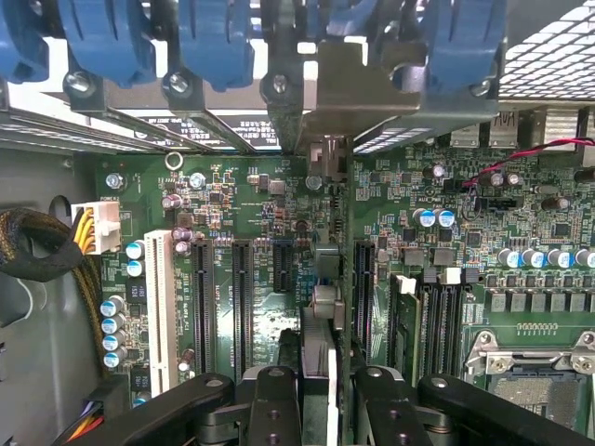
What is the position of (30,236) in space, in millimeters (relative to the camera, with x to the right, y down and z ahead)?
(-99, 3, 134)

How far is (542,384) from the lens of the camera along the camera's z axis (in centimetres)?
19.5

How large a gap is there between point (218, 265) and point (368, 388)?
0.112 metres

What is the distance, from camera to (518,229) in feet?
0.613

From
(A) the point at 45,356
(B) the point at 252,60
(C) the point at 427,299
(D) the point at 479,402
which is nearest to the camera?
(B) the point at 252,60

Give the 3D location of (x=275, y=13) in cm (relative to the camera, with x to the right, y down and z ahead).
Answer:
(-0.4, -3.9, 6.6)

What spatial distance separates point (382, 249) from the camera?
187 mm

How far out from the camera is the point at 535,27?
77mm

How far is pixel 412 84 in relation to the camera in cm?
7.3

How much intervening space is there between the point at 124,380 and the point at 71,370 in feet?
0.085

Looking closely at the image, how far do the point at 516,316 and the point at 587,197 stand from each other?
71 millimetres

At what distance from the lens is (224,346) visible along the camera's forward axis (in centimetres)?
19.1

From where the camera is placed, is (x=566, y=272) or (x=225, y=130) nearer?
(x=225, y=130)

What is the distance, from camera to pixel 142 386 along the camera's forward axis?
0.628 feet

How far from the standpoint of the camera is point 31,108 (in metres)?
0.080

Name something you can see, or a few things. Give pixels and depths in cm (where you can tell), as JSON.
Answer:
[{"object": "motherboard", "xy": [250, 214], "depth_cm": 18.5}, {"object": "gpu", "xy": [321, 315]}]

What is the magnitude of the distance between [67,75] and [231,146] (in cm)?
8.8

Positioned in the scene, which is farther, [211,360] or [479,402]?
[211,360]
